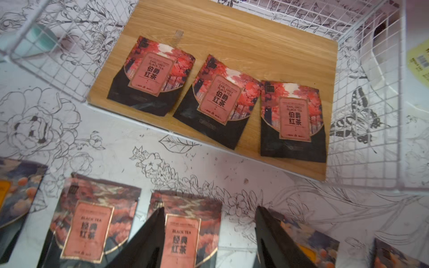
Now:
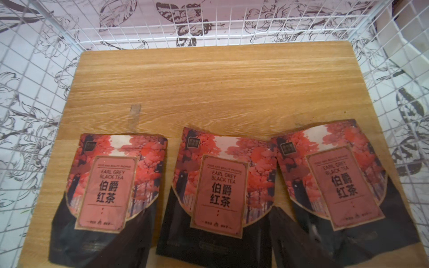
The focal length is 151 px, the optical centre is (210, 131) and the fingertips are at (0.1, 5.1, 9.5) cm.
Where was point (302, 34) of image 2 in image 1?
[309, 28]
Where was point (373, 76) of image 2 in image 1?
[346, 73]
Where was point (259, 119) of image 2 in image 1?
[258, 68]
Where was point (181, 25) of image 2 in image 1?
out of view
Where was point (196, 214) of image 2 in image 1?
[202, 104]
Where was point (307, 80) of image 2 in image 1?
[299, 56]
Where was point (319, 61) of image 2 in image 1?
[312, 48]
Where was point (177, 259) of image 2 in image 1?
[184, 123]
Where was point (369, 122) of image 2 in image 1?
[327, 95]
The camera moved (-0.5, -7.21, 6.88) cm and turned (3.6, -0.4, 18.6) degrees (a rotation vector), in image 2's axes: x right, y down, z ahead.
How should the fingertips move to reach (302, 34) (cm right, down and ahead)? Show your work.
Same point in image 1: (309, 28)
Lens distortion: small, but non-square pixels can throw off triangulation
Depth by eye ≈ 17.9 cm
Right of the camera ≈ 11.0 cm
Down from the camera ≈ -10.7 cm
Offset = (right, down, depth) - fingertips = (11.0, -10.7, 17.9) - (0.1, 5.1, 9.5) = (10.9, -15.8, 8.4) cm
Between the fingers? no
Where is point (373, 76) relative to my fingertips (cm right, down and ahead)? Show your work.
Same point in image 1: (346, 73)
Lens distortion: small
Corrected for the turn = (346, 73) rotated by (-3.6, 0.4, -18.6) degrees = (320, 44)
Parallax in x = 320 - 373 = -53 px
Pixels from centre = 320 - 210 = 110 px
Depth = (focal length * move right - pixels from centre * move ahead) / parallax = (151 * (-0.5) - 110 * 6.88) / (-53) = (-75.5 - 756.8) / (-53) = -832.3 / (-53) = 15.7 cm
Right of the camera ≈ 17.1 cm
Down from the camera ≈ -5.3 cm
Offset = (right, down, depth) - fingertips = (17.1, -5.3, 15.7) - (0.1, 5.1, 9.5) = (17.0, -10.4, 6.2) cm
Between the fingers? no
